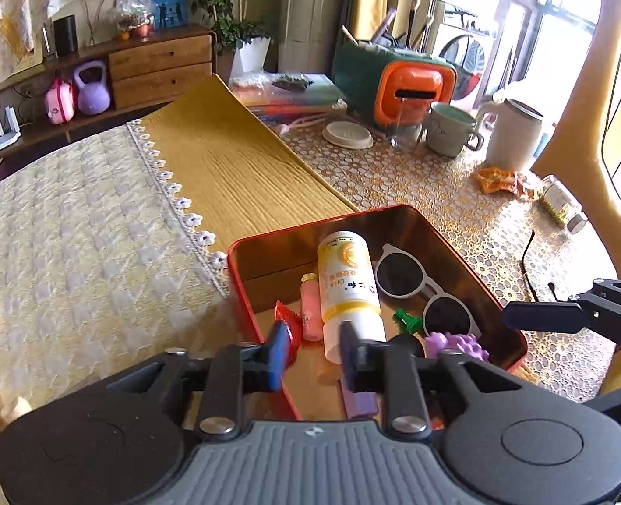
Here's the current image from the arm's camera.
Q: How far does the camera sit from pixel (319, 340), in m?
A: 0.260 meters.
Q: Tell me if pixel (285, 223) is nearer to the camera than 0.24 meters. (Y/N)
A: N.
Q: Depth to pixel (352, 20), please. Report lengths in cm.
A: 125.9 centimeters.
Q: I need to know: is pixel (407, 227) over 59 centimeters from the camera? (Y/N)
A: N.
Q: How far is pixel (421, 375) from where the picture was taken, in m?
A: 0.090 meters.
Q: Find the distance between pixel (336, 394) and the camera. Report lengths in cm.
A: 23.2 centimeters.
